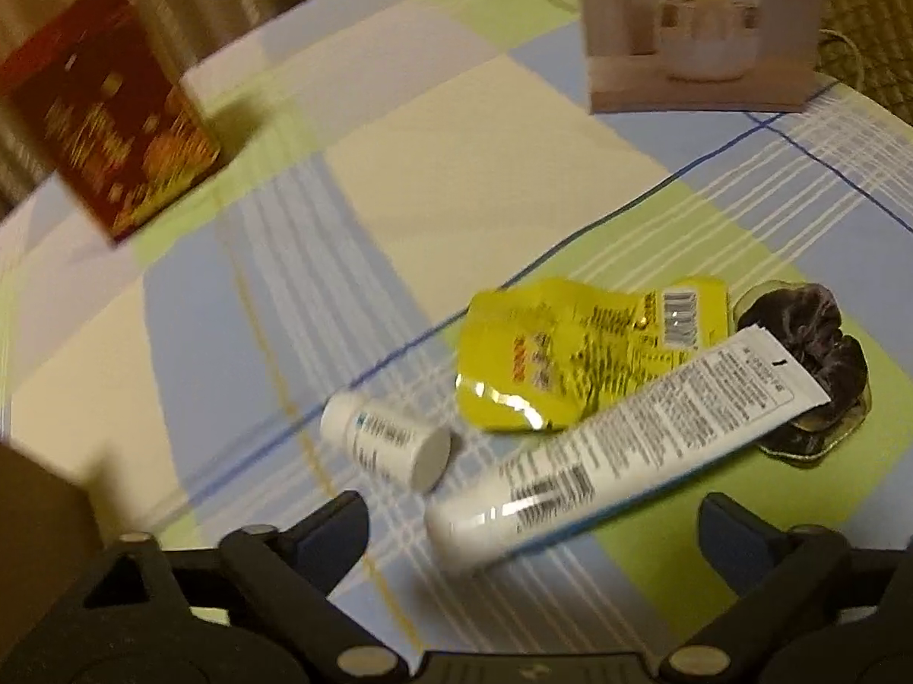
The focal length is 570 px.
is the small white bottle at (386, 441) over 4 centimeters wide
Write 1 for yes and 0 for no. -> 0
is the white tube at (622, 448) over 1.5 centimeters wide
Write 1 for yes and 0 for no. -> 1
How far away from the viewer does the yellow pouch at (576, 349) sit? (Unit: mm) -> ~208 millimeters
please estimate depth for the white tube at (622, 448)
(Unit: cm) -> ~17.2 centimeters
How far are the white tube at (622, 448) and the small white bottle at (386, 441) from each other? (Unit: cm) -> ~8.0 centimeters
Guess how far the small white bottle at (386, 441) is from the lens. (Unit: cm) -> ~19.1 centimeters
